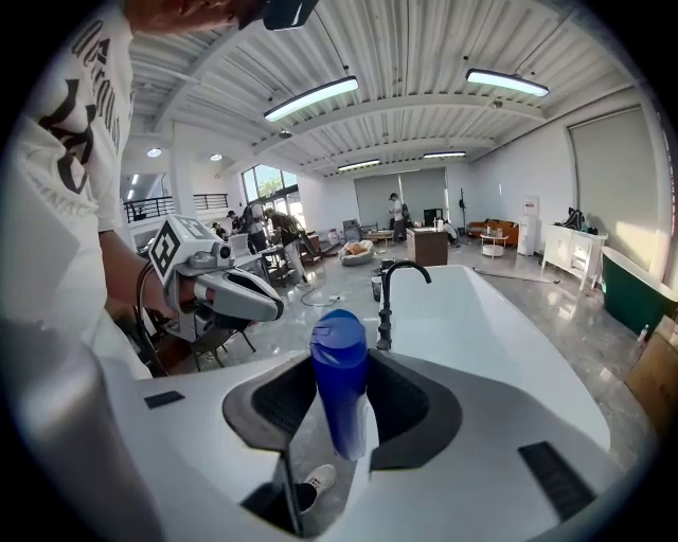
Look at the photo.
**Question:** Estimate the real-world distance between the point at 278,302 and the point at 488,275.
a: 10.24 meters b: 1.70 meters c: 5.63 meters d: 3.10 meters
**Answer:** d

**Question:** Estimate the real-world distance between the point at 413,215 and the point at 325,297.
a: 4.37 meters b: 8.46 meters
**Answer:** a

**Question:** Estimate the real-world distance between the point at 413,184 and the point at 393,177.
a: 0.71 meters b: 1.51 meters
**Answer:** a

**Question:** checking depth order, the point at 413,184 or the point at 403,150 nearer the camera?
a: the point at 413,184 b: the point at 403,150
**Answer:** b

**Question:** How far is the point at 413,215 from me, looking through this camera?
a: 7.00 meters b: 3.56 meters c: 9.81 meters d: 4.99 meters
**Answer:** d

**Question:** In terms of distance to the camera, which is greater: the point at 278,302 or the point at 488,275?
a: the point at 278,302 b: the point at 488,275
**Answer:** b

